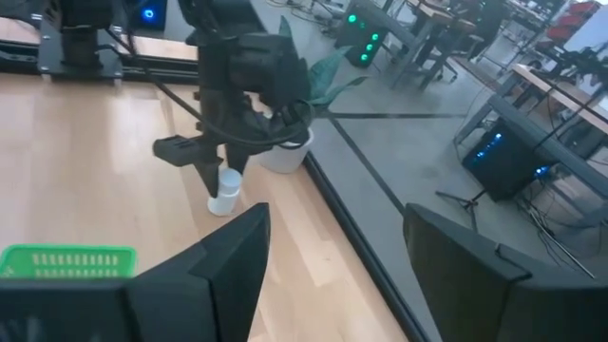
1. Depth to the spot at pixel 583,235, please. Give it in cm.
272.2 cm
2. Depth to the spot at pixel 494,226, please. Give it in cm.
238.4 cm
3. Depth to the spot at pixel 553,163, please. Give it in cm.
226.0 cm
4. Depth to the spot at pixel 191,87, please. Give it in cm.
67.8 cm
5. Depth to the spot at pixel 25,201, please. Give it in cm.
38.5 cm
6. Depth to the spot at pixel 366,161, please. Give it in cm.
236.3 cm
